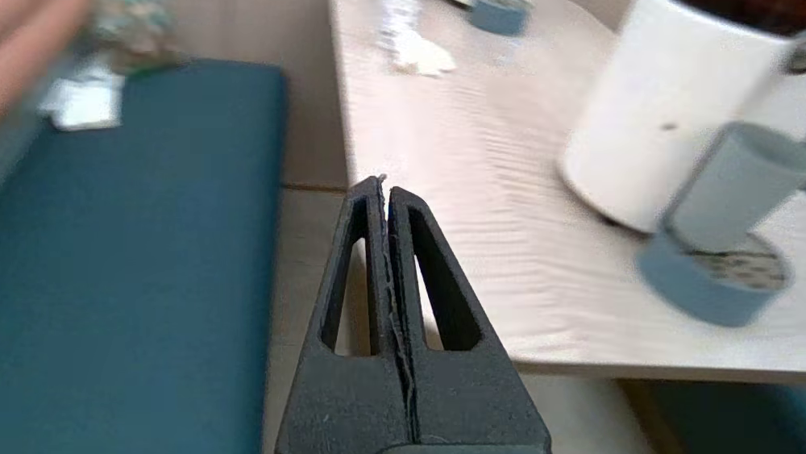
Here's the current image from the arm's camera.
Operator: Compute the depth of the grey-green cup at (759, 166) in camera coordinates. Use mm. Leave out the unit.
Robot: 440
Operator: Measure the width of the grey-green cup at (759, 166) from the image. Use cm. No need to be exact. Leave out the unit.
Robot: 8
